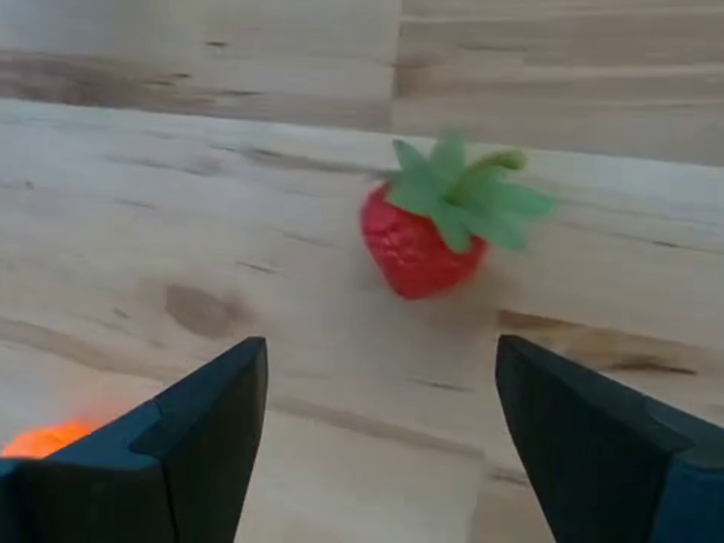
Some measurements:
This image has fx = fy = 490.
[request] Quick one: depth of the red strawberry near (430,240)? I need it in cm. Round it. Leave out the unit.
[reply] 13
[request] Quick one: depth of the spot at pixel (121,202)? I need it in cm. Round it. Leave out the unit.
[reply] 17
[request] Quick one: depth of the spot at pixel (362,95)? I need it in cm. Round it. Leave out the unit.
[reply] 13
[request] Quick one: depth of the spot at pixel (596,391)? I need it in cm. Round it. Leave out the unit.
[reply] 8
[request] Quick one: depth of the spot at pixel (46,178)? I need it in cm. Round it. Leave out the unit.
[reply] 18
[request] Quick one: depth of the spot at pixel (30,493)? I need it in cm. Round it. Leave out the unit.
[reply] 4
